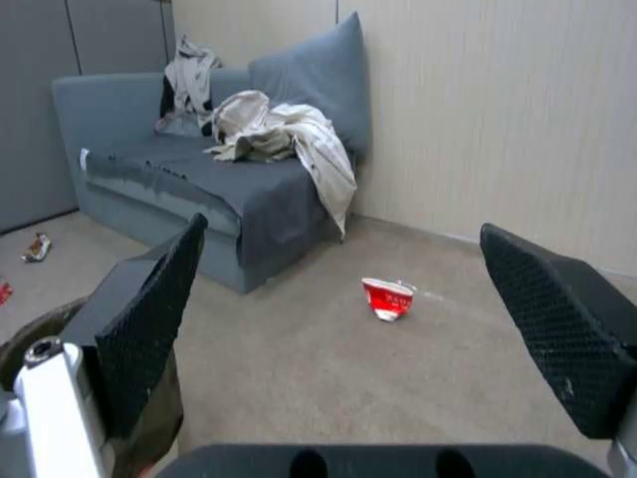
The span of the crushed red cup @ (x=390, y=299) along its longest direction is 134 mm.
